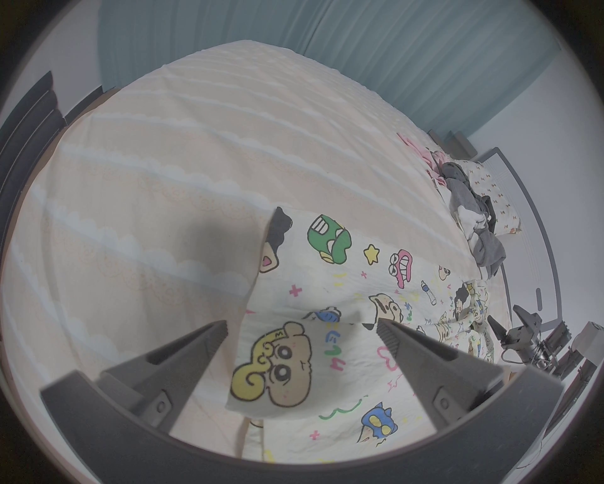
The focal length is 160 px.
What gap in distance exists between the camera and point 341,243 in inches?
5.82

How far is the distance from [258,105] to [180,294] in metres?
0.275

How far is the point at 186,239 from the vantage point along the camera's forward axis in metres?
0.109

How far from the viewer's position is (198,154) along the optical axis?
5.39 inches

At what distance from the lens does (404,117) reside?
2.326 feet

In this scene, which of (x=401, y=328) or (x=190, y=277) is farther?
(x=190, y=277)

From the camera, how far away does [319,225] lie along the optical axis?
13.7cm

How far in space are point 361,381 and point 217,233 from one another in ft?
0.466

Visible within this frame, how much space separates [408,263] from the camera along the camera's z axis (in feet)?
0.611

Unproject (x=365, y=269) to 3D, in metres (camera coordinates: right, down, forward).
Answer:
(0.065, 0.027, 0.157)

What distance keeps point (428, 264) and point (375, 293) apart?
0.471 feet

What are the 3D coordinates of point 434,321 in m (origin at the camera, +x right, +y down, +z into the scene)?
(0.171, 0.101, 0.159)

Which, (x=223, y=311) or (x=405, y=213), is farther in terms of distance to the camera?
(x=405, y=213)

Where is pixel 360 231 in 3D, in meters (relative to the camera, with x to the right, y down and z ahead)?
(0.068, -0.012, 0.180)

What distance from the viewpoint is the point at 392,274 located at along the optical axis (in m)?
0.172

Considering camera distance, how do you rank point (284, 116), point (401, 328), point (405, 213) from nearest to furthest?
point (401, 328)
point (284, 116)
point (405, 213)

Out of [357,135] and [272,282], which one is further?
[357,135]

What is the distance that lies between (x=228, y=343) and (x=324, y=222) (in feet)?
0.391

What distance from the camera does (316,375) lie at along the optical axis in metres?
0.072

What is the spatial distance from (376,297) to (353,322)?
0.121 ft

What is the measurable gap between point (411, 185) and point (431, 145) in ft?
2.559

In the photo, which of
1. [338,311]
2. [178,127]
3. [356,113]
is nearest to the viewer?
[338,311]

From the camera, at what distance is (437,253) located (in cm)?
24.6
